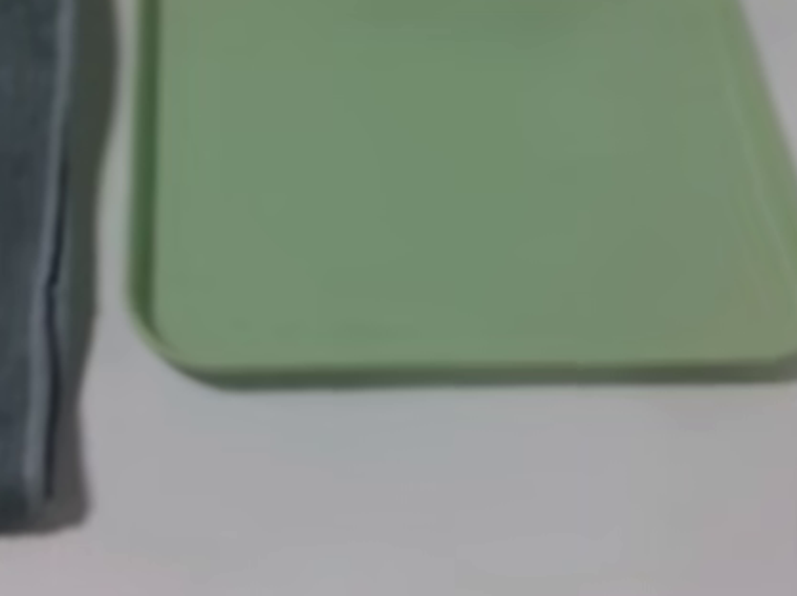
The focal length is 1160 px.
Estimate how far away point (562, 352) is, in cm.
43.6
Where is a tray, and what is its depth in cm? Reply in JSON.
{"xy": [448, 361], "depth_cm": 42.8}
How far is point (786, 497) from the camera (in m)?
0.416
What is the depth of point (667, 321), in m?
0.447
